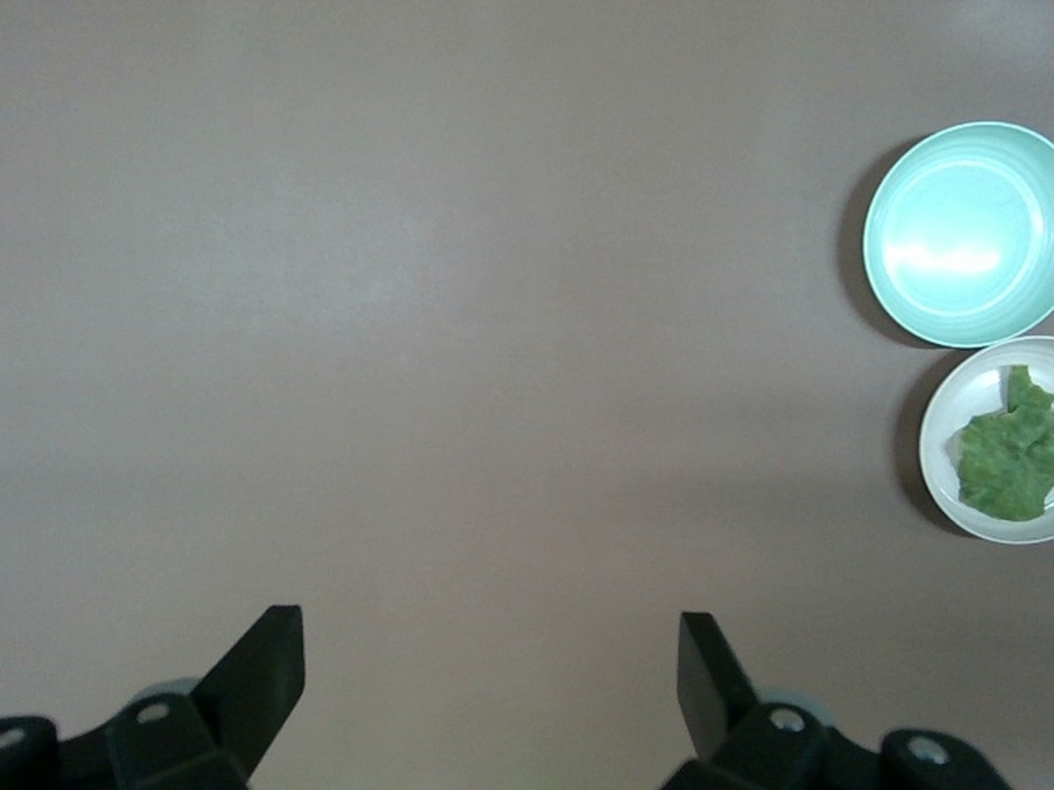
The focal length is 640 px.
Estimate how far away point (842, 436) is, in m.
0.619
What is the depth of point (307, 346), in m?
0.620
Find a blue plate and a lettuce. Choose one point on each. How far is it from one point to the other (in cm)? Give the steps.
Blue plate: pixel (960, 218), depth: about 58.3 cm
Lettuce: pixel (1005, 445), depth: about 59.5 cm
Difference across the image: about 21.6 cm
Depth difference = 59.5 - 58.3 = 1.2 cm
Straight-line distance = sqrt(difference across the image^2 + depth difference^2) = sqrt(21.6^2 + 1.2^2) = 21.6 cm
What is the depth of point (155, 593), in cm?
65.7
